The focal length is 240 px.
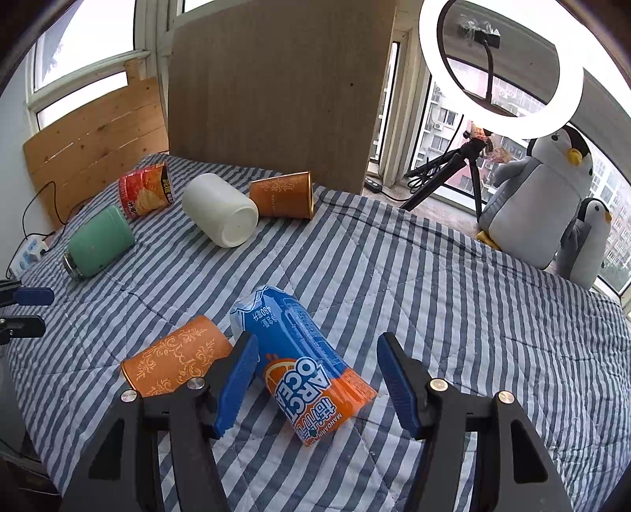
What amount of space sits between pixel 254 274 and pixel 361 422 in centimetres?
19.4

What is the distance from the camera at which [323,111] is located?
1.140 feet

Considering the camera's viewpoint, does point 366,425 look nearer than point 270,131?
Yes

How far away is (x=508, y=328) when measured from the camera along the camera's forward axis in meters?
0.238

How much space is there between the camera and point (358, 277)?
28.3cm

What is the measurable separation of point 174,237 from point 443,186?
0.532m

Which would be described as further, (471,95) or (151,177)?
(151,177)

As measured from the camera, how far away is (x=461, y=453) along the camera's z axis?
0.138 ft

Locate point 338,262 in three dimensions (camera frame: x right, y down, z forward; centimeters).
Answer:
(2.7, -1.4, 29.8)

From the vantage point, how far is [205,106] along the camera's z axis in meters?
0.417

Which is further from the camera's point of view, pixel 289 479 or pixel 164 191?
pixel 164 191

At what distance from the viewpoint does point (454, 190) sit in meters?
0.452

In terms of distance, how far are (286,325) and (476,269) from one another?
0.294 m

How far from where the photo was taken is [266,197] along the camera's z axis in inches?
12.29

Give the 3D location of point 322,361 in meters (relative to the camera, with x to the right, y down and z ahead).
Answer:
(0.004, 0.059, 0.156)

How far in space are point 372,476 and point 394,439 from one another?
38 millimetres

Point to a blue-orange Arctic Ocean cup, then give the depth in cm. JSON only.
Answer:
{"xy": [303, 362], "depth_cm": 15.4}

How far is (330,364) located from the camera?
15.6cm
